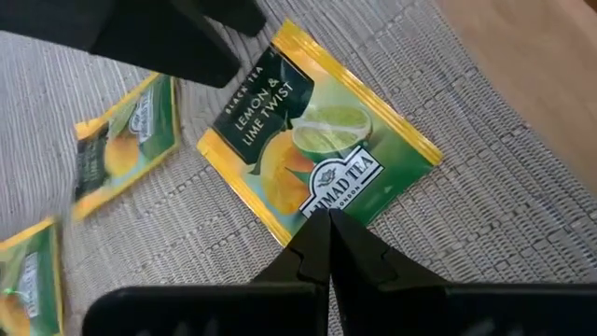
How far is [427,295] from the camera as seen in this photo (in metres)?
0.039

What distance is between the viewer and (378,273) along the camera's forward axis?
0.061m

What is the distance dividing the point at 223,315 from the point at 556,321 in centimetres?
3.9

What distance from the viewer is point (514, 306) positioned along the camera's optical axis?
0.035 metres

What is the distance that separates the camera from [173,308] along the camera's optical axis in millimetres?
34

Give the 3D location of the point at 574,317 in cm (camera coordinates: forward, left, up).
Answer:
(3.5, -3.2, -1.8)

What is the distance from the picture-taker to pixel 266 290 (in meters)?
0.034

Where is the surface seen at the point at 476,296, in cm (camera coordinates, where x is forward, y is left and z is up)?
(3.4, -2.0, -1.5)

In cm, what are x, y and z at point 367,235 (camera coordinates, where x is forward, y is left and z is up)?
(8.1, -1.7, -1.8)

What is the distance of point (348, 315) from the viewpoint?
0.258 feet

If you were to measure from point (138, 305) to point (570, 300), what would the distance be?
0.050 m

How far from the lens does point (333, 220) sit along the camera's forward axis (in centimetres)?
9.2

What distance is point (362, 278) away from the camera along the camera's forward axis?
6.4cm

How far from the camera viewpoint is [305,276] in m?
0.059
